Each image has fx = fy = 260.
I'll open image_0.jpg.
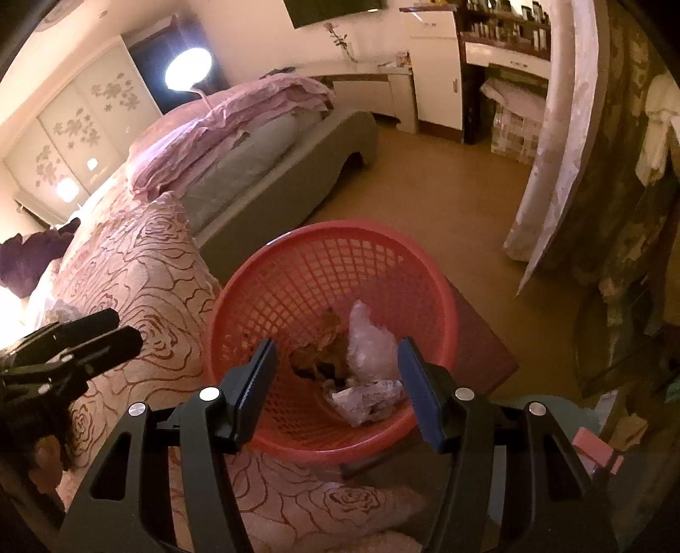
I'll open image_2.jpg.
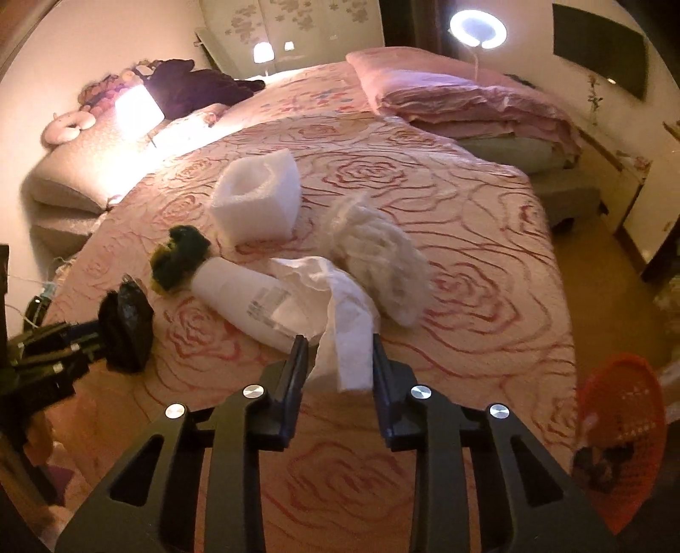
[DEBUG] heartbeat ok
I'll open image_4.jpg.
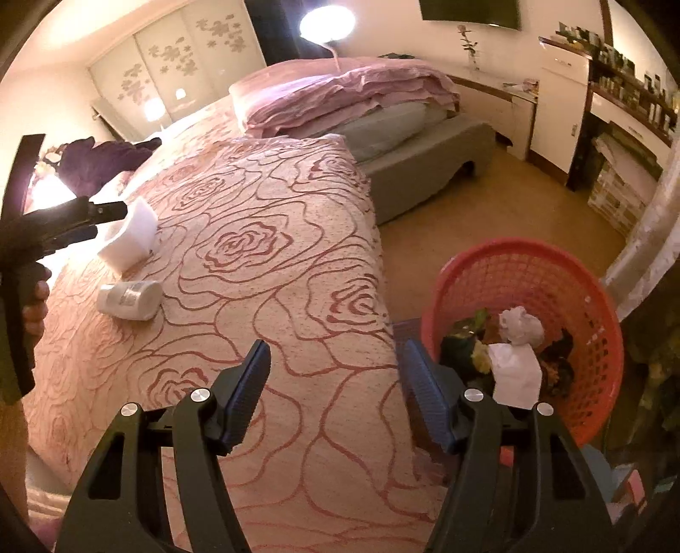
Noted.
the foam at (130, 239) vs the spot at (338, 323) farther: the foam at (130, 239)
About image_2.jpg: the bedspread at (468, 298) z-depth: 15.8 centimetres
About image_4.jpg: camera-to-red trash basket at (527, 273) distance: 22.5 centimetres
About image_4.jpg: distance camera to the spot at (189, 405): 6.7 centimetres
